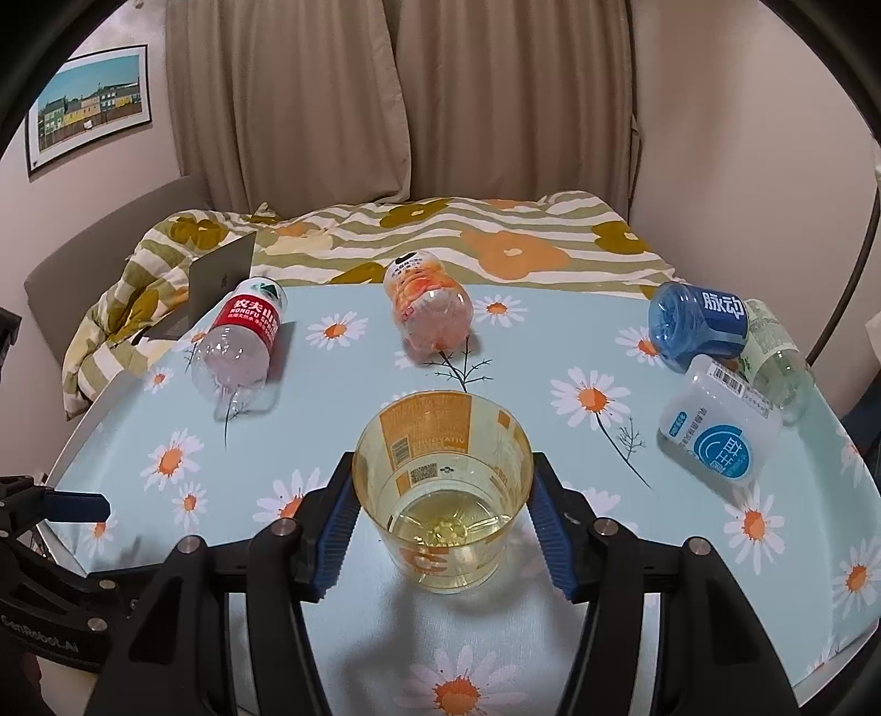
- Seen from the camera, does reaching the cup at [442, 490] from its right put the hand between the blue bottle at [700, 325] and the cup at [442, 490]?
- Yes
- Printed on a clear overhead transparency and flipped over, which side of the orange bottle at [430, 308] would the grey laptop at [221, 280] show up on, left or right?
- Right
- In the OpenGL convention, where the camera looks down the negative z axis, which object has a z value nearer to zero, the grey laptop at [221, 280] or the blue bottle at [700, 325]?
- The blue bottle
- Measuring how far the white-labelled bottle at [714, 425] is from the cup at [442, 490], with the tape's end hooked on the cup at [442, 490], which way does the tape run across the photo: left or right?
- Right
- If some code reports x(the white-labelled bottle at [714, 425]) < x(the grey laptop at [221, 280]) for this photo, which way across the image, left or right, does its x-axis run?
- Left
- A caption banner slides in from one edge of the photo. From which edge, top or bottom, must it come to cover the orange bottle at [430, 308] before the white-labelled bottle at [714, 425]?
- Top
